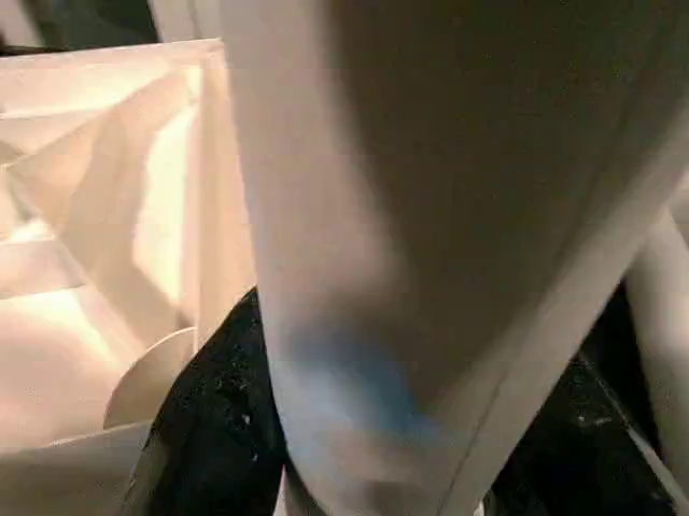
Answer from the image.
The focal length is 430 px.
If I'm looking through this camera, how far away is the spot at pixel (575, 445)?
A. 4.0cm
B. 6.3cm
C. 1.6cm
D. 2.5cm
B
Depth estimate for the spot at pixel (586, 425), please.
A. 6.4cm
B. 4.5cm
A
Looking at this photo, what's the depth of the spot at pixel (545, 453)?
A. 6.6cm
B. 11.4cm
A
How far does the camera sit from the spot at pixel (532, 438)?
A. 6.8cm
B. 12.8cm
A
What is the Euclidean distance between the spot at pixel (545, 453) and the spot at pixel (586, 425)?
0.8cm.
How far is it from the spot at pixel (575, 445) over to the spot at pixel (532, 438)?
0.6cm.
